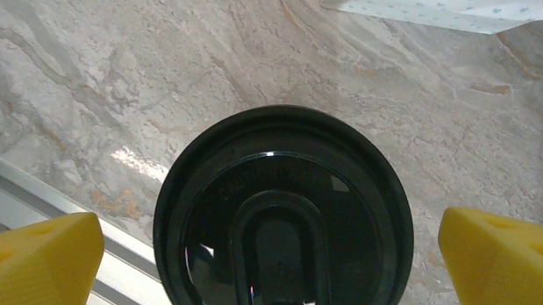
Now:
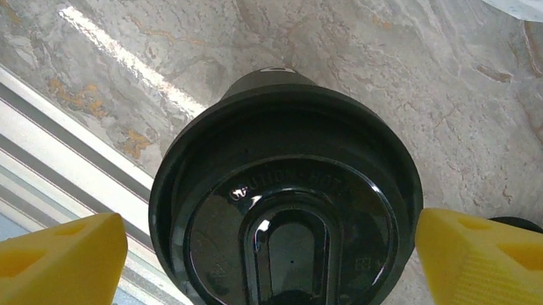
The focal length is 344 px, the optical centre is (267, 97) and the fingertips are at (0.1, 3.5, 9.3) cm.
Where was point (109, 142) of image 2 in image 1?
[147, 241]
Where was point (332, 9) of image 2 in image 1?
[317, 71]
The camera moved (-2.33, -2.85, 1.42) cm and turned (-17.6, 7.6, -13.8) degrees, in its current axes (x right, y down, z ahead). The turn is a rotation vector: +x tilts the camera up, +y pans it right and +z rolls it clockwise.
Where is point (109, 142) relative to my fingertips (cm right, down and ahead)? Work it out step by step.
Same point in image 1: (147, 241)
Lens distortion: small
With the camera's turn undone = (147, 241) rotated by (17.6, -7.6, 13.8) degrees = (84, 96)
Parallax in y = 96 - 142 = -46 px
Pixels from centre = 96 - 97 = -1 px
Depth = (focal length * move down - pixels from centre * move ahead) / parallax = (344 * (-2.85) - (-1) * 1.42) / (-46) = (-980.4 - (-1.42)) / (-46) = -978.98 / (-46) = 21.3 cm
Right of the camera = (x - centre x) * depth / focal length = (109 - 267) * 21.3 / 344 = -9.8 cm
Down from the camera = (y - centre y) * depth / focal length = (142 - 97) * 21.3 / 344 = 2.8 cm
Offset = (right, down, depth) - fingertips = (-9.8, 2.8, 21.3) - (0.1, 3.5, 9.3) = (-9.9, -0.7, 12.0) cm
If I closed now, would that point be between the fingertips? no
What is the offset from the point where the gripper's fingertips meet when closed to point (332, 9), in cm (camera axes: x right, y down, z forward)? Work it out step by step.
Same point in image 1: (317, 71)
Lens distortion: small
With the camera's turn undone = (317, 71) rotated by (17.6, -7.6, 13.8) degrees = (291, -31)
Parallax in x = 291 - 332 = -41 px
Pixels from centre = 291 - 267 = 24 px
Depth = (focal length * move right - pixels from centre * move ahead) / parallax = (344 * (-2.33) - 24 * 1.42) / (-41) = (-801.52 - 34.08) / (-41) = -835.6 / (-41) = 20.4 cm
Right of the camera = (x - centre x) * depth / focal length = (332 - 267) * 20.4 / 344 = 3.9 cm
Down from the camera = (y - centre y) * depth / focal length = (9 - 97) * 20.4 / 344 = -5.2 cm
Offset = (right, down, depth) - fingertips = (3.9, -5.2, 20.4) - (0.1, 3.5, 9.3) = (3.8, -8.7, 11.1) cm
If I closed now, would that point be between the fingertips? no
